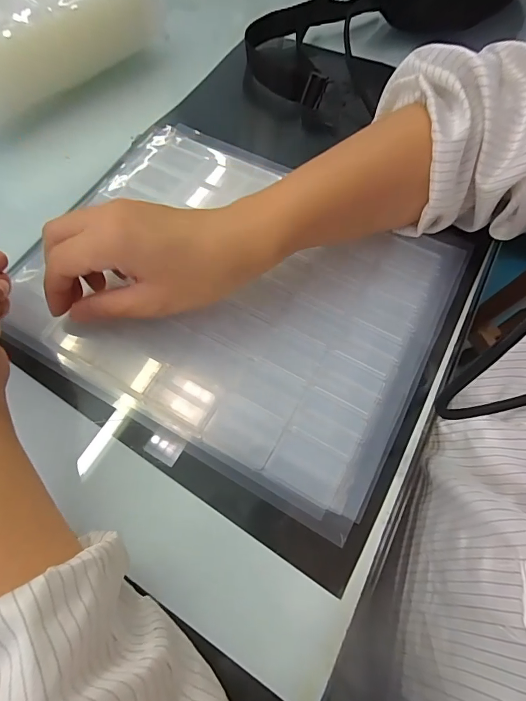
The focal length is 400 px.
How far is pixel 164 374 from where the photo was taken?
252 mm

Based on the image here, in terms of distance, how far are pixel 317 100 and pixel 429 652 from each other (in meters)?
0.448

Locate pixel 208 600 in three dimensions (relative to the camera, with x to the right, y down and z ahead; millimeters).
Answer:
(-31, 136, 211)

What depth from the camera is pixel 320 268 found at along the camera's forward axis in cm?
30.4

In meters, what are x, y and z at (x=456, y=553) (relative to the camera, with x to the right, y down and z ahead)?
(0.097, 0.106, 0.216)

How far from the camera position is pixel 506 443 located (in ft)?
0.736

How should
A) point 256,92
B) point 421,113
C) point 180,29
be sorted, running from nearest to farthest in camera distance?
point 421,113, point 256,92, point 180,29

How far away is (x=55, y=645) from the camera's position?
0.124 metres

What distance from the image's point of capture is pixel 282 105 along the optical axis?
1.399 feet

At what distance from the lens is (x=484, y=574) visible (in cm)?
19.0

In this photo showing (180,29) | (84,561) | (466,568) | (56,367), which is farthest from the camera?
(180,29)

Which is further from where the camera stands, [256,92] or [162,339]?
[256,92]

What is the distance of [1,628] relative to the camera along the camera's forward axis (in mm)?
121

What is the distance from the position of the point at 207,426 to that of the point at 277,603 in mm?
103

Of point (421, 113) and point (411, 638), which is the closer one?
point (411, 638)

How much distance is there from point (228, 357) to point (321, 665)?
0.569 feet

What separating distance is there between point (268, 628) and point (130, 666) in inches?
3.46

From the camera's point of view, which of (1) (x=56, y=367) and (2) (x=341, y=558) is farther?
(1) (x=56, y=367)

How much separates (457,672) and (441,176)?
26.0 cm

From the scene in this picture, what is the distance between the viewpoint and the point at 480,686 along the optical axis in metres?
0.166

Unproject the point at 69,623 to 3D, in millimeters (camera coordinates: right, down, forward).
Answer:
(-68, 96, 131)

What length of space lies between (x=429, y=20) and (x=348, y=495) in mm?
546

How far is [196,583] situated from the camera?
0.703 feet
